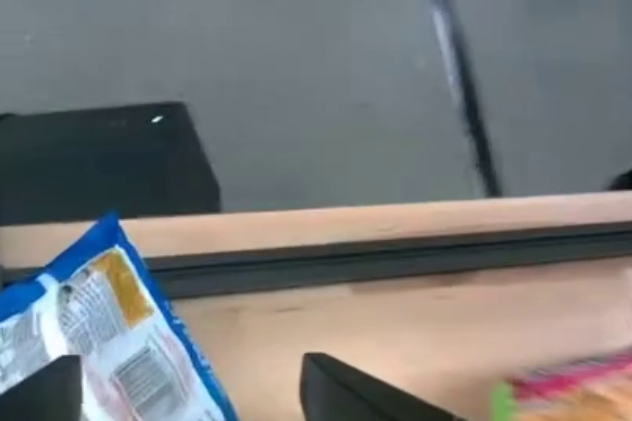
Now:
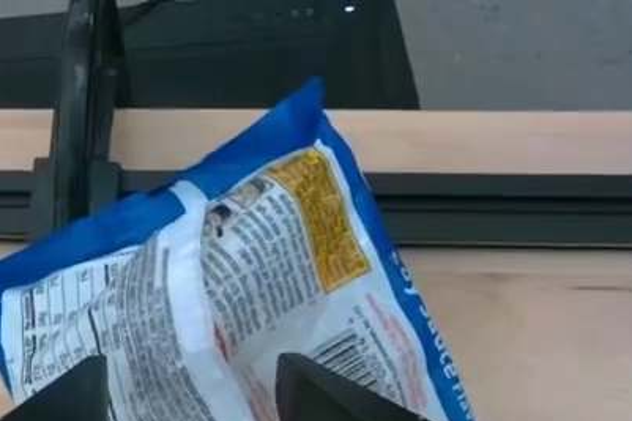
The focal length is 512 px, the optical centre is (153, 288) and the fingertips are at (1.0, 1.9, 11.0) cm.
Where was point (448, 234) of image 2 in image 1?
[195, 287]
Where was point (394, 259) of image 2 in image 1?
[166, 305]
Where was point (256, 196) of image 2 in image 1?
[85, 278]
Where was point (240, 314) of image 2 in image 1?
[83, 345]
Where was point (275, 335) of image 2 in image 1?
[103, 354]
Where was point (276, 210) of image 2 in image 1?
[97, 285]
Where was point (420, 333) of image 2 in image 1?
[184, 344]
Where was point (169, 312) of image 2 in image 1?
[45, 348]
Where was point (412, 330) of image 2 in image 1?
[180, 342]
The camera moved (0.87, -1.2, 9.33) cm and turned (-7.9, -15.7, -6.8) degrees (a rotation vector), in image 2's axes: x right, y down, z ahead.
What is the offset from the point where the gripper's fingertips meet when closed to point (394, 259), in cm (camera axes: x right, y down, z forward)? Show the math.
Same point in image 1: (166, 305)
Lens distortion: small
Corrected for the turn = (166, 305) rotated by (7.9, 15.7, 6.8) degrees = (313, 243)
Disparity in x = 313 − 394 = -81 px
Pixels from centre = 313 − 153 = 160 px
Depth = (focal length × move right − pixels from centre × move ahead) ÷ disparity = (512 × 0.87 − 160 × 9.33) ÷ (-81) = (445.44 − 1492.8) ÷ (-81) = -1047.36 ÷ (-81) = 12.9 cm
Right of the camera = (x − centre x) × depth ÷ focal length = (394 − 153) × 12.9 ÷ 512 = 6.1 cm
Down from the camera = (y − centre y) × depth ÷ focal length = (259 − 288) × 12.9 ÷ 512 = -0.7 cm
Offset = (right, down, depth) − fingertips = (6.1, -0.7, 12.9) − (1.0, 1.9, 11.0) = (5.1, -2.6, 1.9) cm
Between the fingers? no
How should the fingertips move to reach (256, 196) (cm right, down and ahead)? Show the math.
Same point in image 1: (85, 278)
Lens distortion: small
Corrected for the turn = (85, 278) rotated by (7.9, 15.7, 6.8) degrees = (232, 207)
Disparity in x = 232 − 256 = -24 px
Pixels from centre = 232 − 153 = 79 px
Depth = (focal length × move right − pixels from centre × move ahead) ÷ disparity = (512 × 0.87 − 79 × 9.33) ÷ (-24) = (445.44 − 737.07) ÷ (-24) = -291.63 ÷ (-24) = 12.2 cm
Right of the camera = (x − centre x) × depth ÷ focal length = (256 − 153) × 12.2 ÷ 512 = 2.5 cm
Down from the camera = (y − centre y) × depth ÷ focal length = (196 − 288) × 12.2 ÷ 512 = -2.2 cm
Offset = (right, down, depth) − fingertips = (2.5, -2.2, 12.2) − (1.0, 1.9, 11.0) = (1.5, -4.1, 1.2) cm
Between the fingers? no
